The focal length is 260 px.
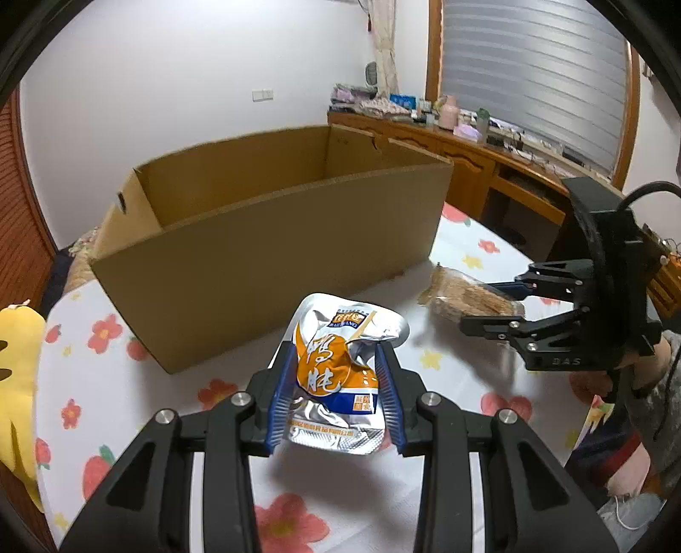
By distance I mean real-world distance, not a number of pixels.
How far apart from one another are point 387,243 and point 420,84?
6.799 ft

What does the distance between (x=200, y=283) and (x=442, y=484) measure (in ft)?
0.520

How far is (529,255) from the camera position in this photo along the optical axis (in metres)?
1.365

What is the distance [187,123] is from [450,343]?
207.8 centimetres

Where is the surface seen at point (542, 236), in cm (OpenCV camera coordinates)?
(126.3, -28.9, 123.6)

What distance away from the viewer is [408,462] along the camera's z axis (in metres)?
0.141

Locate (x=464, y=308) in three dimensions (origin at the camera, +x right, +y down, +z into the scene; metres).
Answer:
(0.104, 0.021, 0.197)

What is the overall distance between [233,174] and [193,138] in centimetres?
176.6

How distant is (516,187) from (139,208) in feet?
4.609

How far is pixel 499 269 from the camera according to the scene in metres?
0.299

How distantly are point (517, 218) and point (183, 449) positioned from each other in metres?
1.828

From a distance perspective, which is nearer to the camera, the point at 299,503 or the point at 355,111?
the point at 299,503

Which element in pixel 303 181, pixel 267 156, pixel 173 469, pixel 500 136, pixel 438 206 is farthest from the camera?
pixel 500 136

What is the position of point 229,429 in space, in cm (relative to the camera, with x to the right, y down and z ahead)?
(-3.1, 4.2, 6.1)

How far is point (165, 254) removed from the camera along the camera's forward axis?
121mm

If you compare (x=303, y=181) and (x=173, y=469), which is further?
(x=303, y=181)

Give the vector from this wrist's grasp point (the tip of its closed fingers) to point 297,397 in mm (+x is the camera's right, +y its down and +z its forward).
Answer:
(-17, 14, -27)

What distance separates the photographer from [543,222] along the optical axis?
1188 mm

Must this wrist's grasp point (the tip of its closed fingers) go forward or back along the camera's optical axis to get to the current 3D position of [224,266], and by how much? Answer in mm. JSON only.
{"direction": "forward", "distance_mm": 20}

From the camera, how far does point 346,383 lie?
0.103m

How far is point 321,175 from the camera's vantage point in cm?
40.7

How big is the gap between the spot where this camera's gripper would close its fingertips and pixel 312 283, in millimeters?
88

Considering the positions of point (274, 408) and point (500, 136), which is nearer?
point (274, 408)

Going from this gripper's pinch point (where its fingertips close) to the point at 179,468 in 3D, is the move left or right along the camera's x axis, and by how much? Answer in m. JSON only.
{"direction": "left", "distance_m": 0.046}

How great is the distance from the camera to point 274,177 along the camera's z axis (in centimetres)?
36.5

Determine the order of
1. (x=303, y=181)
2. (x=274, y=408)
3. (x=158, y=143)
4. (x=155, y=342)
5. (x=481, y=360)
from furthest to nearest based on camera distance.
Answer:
1. (x=158, y=143)
2. (x=303, y=181)
3. (x=481, y=360)
4. (x=155, y=342)
5. (x=274, y=408)

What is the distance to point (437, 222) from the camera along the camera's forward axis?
26.4 centimetres
